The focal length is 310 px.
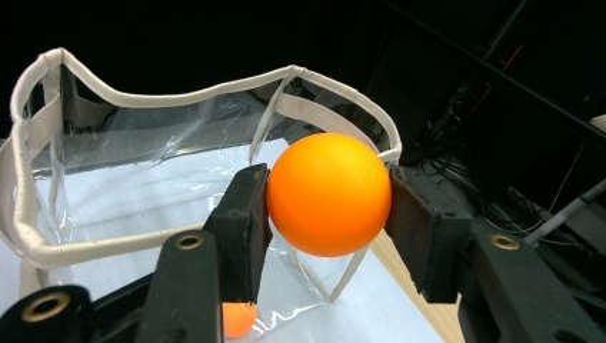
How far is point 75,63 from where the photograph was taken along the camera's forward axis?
219mm

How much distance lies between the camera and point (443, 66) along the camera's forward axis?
138.5 centimetres

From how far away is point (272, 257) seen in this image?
0.38m

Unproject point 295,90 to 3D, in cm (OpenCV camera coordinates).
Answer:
(-0.8, -8.4, 32.8)

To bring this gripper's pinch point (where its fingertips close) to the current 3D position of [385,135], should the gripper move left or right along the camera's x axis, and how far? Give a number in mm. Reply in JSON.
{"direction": "right", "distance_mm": 70}

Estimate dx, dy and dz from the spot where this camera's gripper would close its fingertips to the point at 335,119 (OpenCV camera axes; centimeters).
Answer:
(2.7, -6.3, 23.0)

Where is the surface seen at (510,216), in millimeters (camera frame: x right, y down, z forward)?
(1108, 244, 1640)

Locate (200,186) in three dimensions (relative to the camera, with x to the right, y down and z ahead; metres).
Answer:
(-0.141, 0.022, 0.432)

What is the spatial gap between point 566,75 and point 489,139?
0.46 m

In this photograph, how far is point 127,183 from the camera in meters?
0.40

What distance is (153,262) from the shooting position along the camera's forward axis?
339 mm

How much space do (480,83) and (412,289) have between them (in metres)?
1.63

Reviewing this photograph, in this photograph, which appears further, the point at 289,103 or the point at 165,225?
the point at 165,225

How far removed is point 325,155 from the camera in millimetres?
88

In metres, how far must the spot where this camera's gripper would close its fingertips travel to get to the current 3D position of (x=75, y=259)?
0.10

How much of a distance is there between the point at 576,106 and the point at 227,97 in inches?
56.64

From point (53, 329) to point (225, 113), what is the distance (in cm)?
25.6

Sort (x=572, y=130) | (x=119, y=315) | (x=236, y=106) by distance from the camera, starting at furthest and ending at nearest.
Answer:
(x=572, y=130)
(x=236, y=106)
(x=119, y=315)

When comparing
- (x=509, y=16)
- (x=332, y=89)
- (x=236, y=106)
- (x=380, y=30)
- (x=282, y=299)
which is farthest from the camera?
(x=509, y=16)

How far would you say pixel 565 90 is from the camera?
1.23 meters

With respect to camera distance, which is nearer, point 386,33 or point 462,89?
point 386,33

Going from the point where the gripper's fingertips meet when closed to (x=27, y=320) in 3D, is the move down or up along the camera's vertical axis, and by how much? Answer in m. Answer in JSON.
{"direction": "down", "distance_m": 0.017}

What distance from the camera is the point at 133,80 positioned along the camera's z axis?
100.6cm

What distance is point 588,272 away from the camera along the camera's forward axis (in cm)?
144.7

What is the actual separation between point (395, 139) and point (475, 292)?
0.21 m

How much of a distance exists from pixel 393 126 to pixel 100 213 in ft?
1.12

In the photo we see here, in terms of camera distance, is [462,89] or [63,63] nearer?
[63,63]
